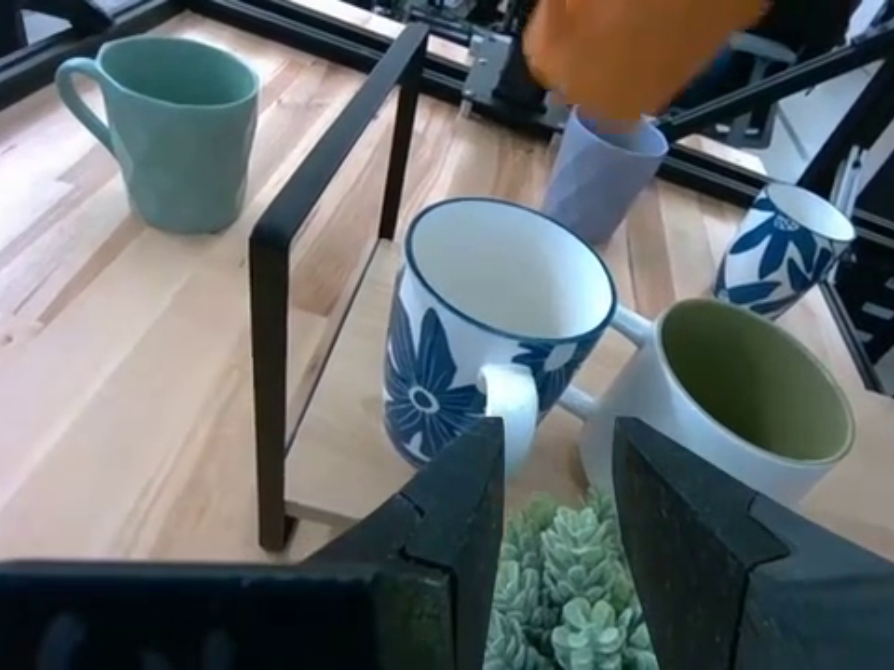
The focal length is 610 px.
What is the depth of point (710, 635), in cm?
6.8
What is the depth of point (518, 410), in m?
0.197
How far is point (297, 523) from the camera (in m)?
0.290
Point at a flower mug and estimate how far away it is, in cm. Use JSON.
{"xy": [503, 285], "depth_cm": 24.9}
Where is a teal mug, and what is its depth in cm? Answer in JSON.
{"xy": [174, 131], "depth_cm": 34.6}
